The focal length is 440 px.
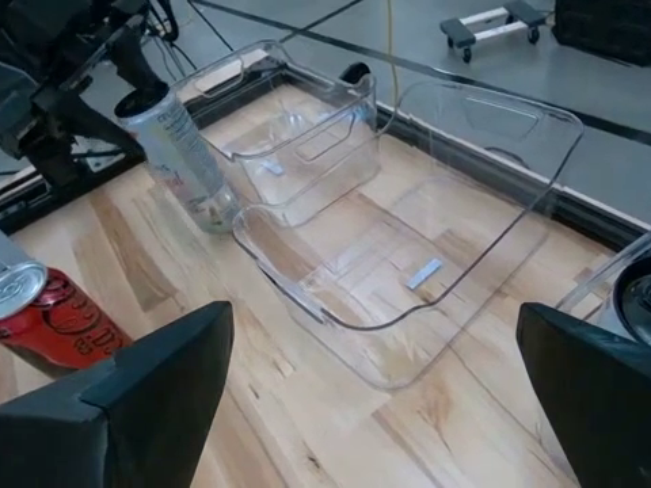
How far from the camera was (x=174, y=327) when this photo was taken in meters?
0.088

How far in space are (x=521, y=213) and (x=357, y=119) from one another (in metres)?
0.187

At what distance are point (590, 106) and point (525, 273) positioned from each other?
1.889m

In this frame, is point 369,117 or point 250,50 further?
point 250,50

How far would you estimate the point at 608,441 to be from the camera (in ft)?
0.246

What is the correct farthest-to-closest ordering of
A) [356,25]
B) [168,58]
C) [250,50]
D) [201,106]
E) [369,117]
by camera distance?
[356,25] > [168,58] > [250,50] > [201,106] > [369,117]

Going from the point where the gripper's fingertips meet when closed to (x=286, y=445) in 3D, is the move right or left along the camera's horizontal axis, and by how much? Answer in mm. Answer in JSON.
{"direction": "left", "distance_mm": 42}

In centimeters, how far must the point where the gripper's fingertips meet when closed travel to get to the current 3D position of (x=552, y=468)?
24.4

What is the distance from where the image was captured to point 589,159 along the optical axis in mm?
1658

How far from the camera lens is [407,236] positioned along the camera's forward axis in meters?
0.439

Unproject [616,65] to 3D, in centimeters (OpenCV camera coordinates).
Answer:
(136.6, -83.8, 202.1)

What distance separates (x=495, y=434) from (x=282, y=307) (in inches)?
8.25

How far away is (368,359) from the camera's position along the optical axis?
357 millimetres

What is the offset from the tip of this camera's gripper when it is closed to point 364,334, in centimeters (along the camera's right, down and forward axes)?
(2.0, 5.8, 26.6)

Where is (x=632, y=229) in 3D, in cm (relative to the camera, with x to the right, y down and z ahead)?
(25.6, -1.2, 35.8)

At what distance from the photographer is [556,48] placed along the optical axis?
7.375 feet

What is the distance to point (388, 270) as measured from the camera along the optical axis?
1.361 ft

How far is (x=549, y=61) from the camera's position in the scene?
2.178 m

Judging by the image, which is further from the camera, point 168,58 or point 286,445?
point 168,58

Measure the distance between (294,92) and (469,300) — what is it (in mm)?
477

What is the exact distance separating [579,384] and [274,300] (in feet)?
1.168

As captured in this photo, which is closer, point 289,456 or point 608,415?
point 608,415

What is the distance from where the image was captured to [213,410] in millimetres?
96

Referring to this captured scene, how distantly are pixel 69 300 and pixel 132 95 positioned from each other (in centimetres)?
20.1

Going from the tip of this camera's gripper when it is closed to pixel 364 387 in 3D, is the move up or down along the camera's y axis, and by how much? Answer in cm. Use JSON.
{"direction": "down", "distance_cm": 9.2}

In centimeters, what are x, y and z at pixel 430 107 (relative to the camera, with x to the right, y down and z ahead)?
(11.0, -14.2, 45.8)

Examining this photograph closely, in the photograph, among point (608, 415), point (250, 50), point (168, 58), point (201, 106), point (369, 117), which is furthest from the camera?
point (168, 58)
